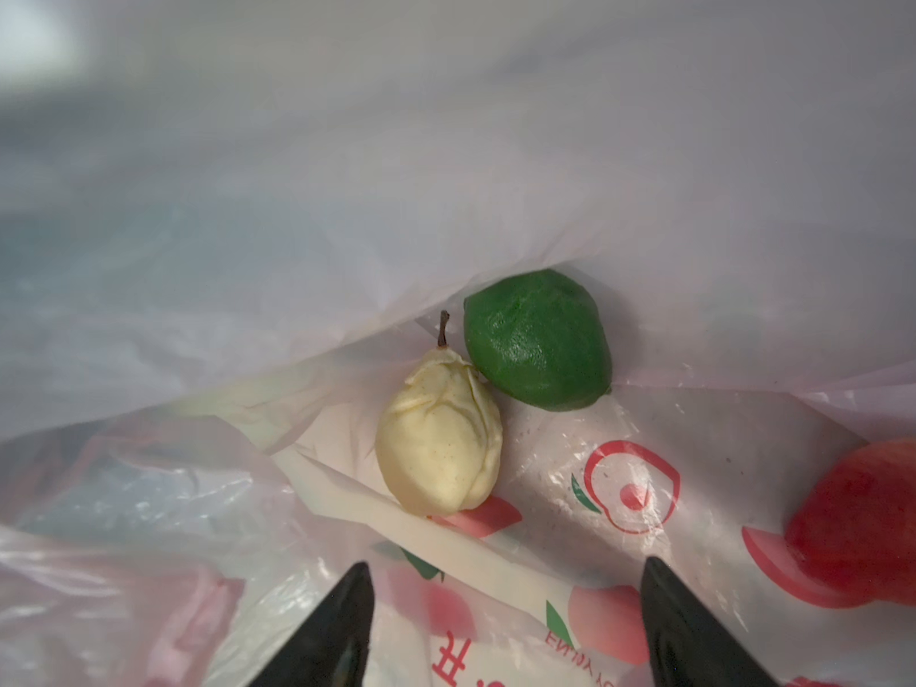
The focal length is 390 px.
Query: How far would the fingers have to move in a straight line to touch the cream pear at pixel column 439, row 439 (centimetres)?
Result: About 9.7 cm.
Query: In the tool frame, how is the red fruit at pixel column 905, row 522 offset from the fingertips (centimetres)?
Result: 15.9 cm to the right / 3.3 cm down / 4.4 cm forward.
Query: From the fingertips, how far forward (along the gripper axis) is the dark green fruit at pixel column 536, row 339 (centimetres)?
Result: About 11.3 cm.
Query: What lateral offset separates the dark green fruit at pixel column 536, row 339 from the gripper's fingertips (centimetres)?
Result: 2.0 cm to the right.
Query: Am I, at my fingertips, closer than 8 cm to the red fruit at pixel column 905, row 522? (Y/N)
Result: N.
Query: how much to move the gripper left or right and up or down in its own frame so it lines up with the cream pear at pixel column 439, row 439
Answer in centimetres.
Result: 2.7 cm to the left / 2.9 cm down.
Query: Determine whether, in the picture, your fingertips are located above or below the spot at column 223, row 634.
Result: Above.
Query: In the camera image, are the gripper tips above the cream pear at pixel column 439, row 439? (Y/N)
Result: N.
